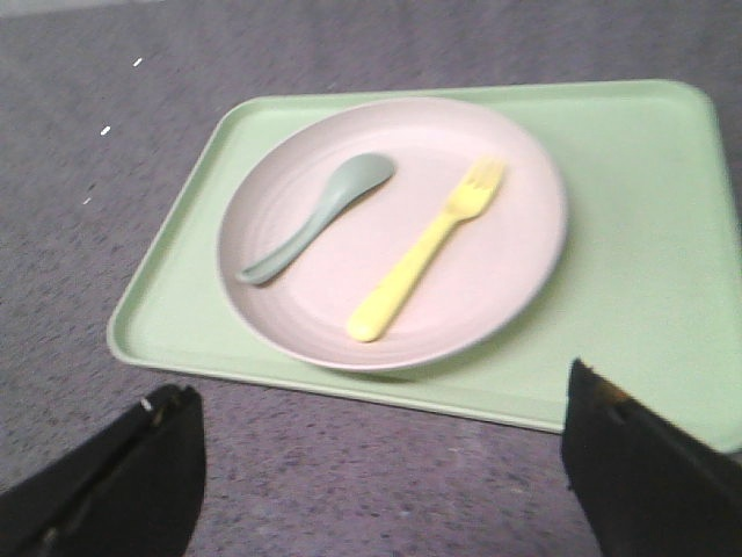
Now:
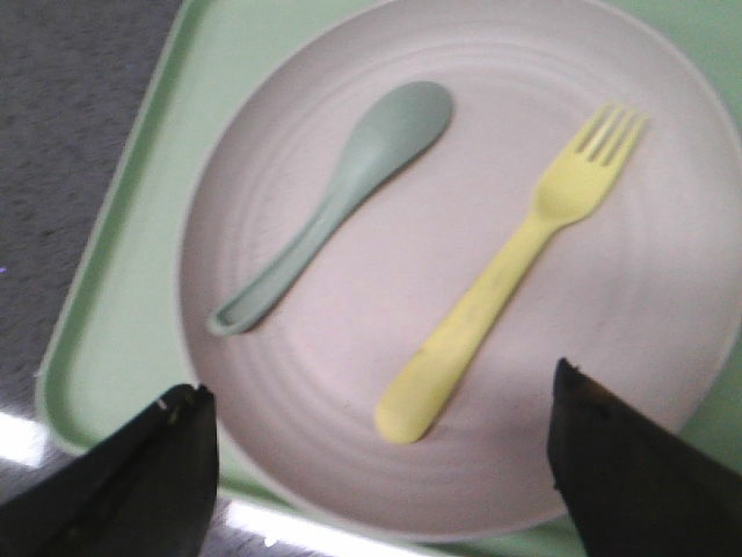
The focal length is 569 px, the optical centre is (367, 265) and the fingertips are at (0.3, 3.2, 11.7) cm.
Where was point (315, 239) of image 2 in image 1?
[308, 236]
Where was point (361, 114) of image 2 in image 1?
[336, 170]
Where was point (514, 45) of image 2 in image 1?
[431, 133]
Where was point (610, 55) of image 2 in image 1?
[484, 132]
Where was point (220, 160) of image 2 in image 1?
[246, 190]
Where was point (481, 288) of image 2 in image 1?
[414, 250]
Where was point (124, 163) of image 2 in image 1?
[177, 201]
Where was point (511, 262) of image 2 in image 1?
[432, 237]
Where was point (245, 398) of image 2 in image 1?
[260, 317]
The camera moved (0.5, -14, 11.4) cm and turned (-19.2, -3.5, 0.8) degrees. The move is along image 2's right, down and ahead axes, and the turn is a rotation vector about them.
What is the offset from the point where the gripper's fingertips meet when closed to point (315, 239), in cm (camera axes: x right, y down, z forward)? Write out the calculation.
Match in image 1: (308, 236)
Lens distortion: small
Corrected for the turn = (308, 236) rotated by (19.2, 3.5, -0.8) degrees = (338, 35)
Disparity in y = 35 - 239 = -204 px
Pixels from centre = 35 - 265 = -230 px
Depth = (focal length × move down - pixels from centre × move ahead) / disparity = (569 × (-14) - (-230) × 11.4) / (-204) = (-7966 - (-2622)) / (-204) = -5344 / (-204) = 26.2 cm
Right of the camera = (x - centre x) × depth / focal length = (315 - 367) × 26.2 / 569 = -2.4 cm
Down from the camera = (y - centre y) × depth / focal length = (239 - 265) × 26.2 / 569 = -1.2 cm
From the fingertips = (right, down, depth) - fingertips = (-2.4, -1.2, 26.2) - (0.3, 3.2, 11.7) = (-2.7, -4.4, 14.5) cm
Is that point where the fingertips would close? no
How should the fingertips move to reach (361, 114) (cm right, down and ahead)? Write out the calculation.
Match in image 1: (336, 170)
Lens distortion: small
Corrected for the turn = (336, 170) rotated by (19.2, 3.5, -0.8) degrees = (367, -46)
Disparity in y = -46 - 114 = -160 px
Pixels from centre = -46 - 265 = -311 px
Depth = (focal length × move down - pixels from centre × move ahead) / disparity = (569 × (-14) - (-311) × 11.4) / (-160) = (-7966 - (-3545.4)) / (-160) = -4420.6 / (-160) = 27.6 cm
Right of the camera = (x - centre x) × depth / focal length = (361 - 367) × 27.6 / 569 = -0.3 cm
Down from the camera = (y - centre y) × depth / focal length = (114 - 265) × 27.6 / 569 = -7.3 cm
From the fingertips = (right, down, depth) - fingertips = (-0.3, -7.3, 27.6) - (0.3, 3.2, 11.7) = (-0.6, -10.5, 15.9) cm
Is that point where the fingertips would close? no
